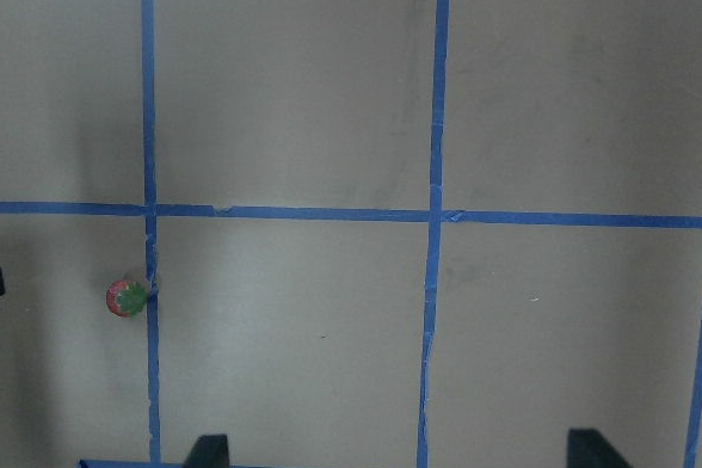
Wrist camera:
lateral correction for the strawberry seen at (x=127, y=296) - Left.
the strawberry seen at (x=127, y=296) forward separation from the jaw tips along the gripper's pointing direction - 29 centimetres.
